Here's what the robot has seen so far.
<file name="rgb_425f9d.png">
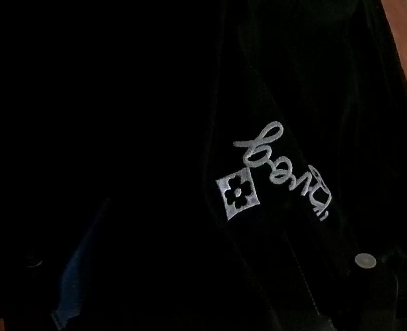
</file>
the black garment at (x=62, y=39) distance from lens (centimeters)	12.3
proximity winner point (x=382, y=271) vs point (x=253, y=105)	point (x=382, y=271)
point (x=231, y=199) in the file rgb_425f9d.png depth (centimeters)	13.6
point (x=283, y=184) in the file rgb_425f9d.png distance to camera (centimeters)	15.0
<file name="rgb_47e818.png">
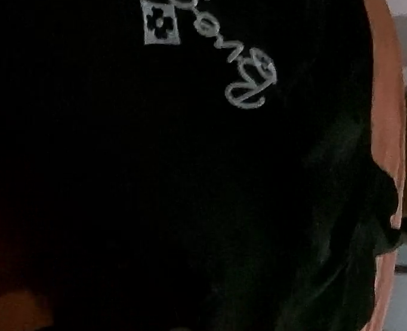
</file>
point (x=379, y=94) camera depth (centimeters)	65.5
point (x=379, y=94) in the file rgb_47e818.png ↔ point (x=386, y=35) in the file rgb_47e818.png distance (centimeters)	34.0
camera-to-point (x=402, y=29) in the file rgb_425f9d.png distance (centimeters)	61.4
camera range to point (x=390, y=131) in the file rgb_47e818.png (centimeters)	72.5
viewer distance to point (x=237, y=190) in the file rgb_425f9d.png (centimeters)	13.9
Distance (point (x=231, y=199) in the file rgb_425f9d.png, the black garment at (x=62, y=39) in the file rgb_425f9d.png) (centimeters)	10.7
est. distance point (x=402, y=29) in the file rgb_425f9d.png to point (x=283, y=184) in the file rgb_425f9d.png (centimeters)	74.9
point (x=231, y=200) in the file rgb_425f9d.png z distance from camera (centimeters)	13.6
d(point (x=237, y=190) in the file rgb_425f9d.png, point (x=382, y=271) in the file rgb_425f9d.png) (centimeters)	7.6
